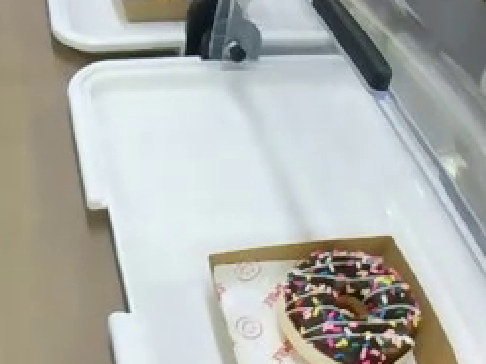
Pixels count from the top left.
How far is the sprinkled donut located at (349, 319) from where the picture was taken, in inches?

Around 17.1 inches.

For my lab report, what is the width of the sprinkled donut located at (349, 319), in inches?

3.6 inches

